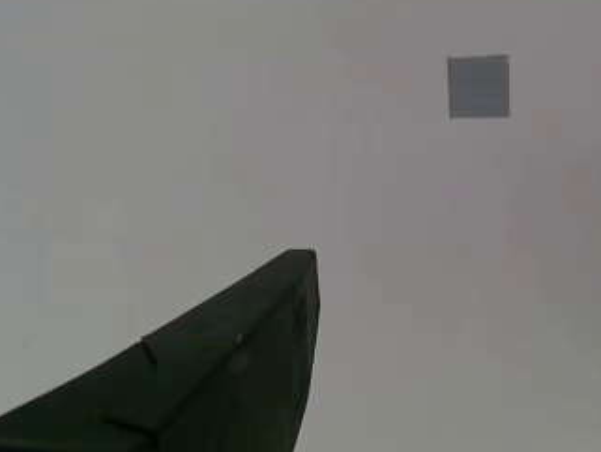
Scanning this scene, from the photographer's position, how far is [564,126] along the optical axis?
0.268 metres

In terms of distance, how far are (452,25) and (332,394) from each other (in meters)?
0.147

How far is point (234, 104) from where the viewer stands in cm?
28.5

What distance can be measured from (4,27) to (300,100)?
0.380ft

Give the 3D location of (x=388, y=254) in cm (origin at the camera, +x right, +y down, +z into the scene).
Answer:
(3.4, 1.1, 27.9)

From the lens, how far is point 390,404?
0.281 metres

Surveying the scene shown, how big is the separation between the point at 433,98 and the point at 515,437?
0.133m

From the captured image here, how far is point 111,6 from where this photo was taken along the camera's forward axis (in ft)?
0.949

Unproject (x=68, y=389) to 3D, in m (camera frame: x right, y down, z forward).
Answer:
(-0.020, 0.014, 0.070)

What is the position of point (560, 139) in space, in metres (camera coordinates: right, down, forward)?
(0.099, -0.033, 0.269)

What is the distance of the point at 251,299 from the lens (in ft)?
0.290

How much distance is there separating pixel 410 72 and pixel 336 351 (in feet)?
0.359

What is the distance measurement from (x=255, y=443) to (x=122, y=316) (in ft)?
0.712

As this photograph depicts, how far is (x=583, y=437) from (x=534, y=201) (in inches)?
3.62

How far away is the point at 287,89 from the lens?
28.2cm

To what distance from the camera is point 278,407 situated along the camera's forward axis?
0.291 feet

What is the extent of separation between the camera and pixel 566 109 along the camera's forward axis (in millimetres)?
268

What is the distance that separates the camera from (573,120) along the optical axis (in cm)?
26.8
